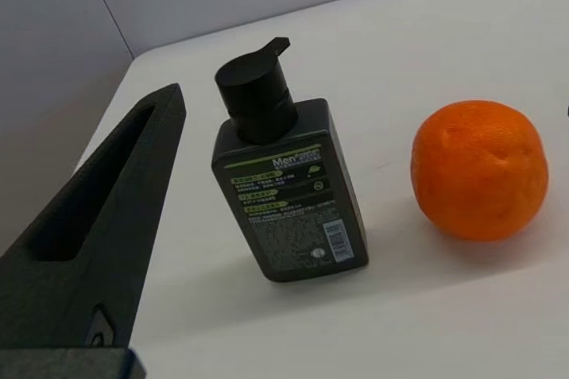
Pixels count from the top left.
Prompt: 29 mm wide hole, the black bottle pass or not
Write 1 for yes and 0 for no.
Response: 0

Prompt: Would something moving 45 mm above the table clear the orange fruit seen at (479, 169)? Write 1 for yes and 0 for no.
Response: 0

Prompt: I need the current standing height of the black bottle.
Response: The black bottle rises 137 mm from the table.

